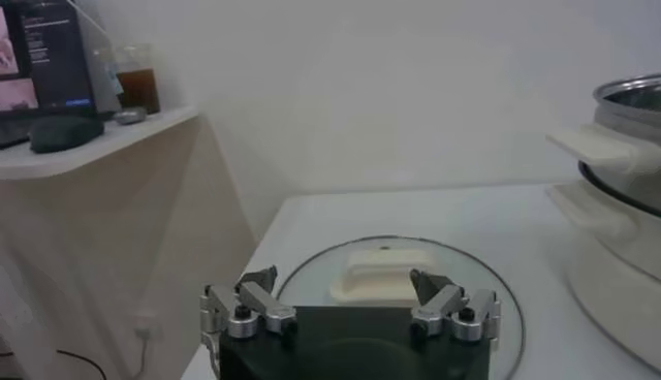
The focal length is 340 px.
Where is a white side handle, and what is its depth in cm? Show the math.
Location: (589, 213)
Edges: (555, 185), (626, 240)
Size in pixels = √((626 - 555)² + (240 - 185)²) = 90 px
Actual size ≈ 8.4 cm
Depth = focal length · actual size / size in pixels = 340 · 8.4 / 90 = 31.7 cm
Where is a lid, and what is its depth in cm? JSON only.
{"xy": [306, 286], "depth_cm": 45.6}
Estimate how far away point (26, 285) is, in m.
0.972
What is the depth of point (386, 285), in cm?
38.8
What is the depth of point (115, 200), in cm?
81.4
